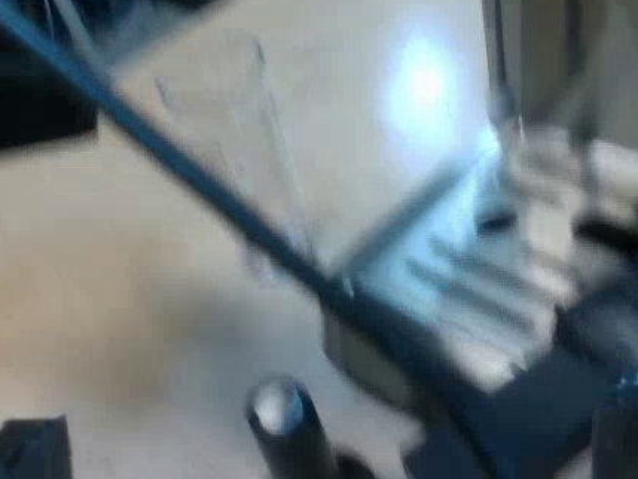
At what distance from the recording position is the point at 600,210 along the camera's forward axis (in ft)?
1.241

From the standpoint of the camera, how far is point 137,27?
2570mm

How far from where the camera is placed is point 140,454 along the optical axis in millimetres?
418

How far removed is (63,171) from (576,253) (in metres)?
0.378

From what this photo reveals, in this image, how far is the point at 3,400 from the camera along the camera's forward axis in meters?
0.468

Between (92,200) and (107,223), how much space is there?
3.2 cm

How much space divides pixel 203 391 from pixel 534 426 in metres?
0.271

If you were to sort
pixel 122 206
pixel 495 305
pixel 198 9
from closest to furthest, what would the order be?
pixel 495 305 < pixel 122 206 < pixel 198 9

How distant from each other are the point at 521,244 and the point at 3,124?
20.5 cm

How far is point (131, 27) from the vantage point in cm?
256.3

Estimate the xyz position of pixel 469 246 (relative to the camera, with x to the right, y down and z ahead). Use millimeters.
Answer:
(63, 3, 381)

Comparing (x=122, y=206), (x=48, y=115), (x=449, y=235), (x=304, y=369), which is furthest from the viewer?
(x=122, y=206)

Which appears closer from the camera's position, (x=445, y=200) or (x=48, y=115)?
(x=48, y=115)

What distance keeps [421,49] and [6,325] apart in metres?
0.318

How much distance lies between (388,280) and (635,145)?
0.388 feet

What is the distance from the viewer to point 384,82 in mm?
596

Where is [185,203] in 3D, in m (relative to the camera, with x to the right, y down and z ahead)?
(-0.082, -0.022, 0.554)

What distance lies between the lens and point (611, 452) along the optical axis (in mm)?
103

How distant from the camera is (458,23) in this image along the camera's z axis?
62.6 centimetres

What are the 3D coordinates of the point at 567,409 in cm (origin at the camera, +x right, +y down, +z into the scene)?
(5.2, 3.5, 18.9)

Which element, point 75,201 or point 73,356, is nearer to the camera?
point 73,356

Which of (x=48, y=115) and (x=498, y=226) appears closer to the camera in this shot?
(x=48, y=115)

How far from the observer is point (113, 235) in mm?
549
